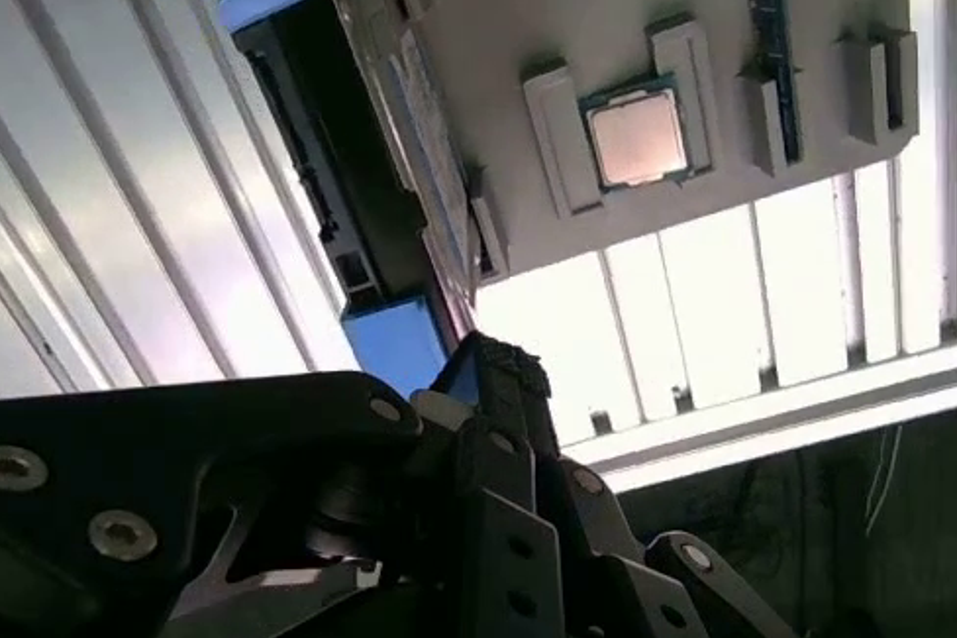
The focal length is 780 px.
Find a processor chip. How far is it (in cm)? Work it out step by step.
Position in the image: (636, 130)
Opposite edges: (627, 92), (648, 182)
Apparent size = √((648 - 627)² + (182 - 92)²) = 92 px
Actual size ≈ 3.4 cm
Distance = focal length · actual size / apparent size = 780 · 3.4 / 92 = 28.8 cm
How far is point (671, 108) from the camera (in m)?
0.28
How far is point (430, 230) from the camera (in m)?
0.17
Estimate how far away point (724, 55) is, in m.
0.28
